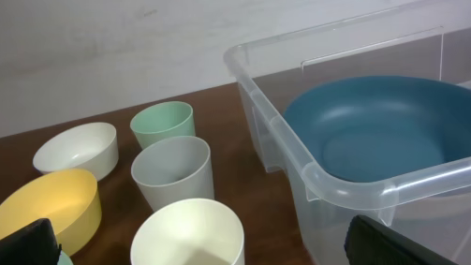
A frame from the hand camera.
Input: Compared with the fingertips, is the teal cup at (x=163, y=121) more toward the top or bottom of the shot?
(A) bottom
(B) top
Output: (B)
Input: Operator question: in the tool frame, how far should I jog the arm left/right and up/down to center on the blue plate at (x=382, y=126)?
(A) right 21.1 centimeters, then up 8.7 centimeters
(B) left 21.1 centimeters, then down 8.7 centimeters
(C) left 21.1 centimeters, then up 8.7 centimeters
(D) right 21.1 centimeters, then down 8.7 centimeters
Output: (D)
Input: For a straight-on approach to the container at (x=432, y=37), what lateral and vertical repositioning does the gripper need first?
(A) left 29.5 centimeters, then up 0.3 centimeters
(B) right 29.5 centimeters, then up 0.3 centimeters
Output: (B)
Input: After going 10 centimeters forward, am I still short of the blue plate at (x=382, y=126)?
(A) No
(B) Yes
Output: (B)
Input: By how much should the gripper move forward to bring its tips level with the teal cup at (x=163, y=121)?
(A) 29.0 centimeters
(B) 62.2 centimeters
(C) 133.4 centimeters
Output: (A)
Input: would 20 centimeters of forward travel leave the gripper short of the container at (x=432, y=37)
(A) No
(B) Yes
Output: (B)
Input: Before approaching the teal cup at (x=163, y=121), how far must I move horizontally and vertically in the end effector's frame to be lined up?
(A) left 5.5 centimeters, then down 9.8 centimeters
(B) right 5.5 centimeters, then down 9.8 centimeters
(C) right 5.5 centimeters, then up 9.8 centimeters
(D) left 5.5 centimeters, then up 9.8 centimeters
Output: (A)
